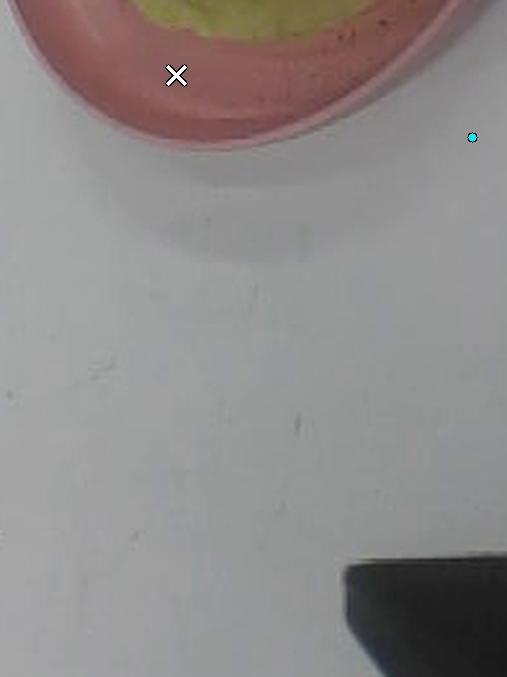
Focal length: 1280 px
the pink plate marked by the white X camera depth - 0.433 metres
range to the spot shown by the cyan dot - 0.385 metres
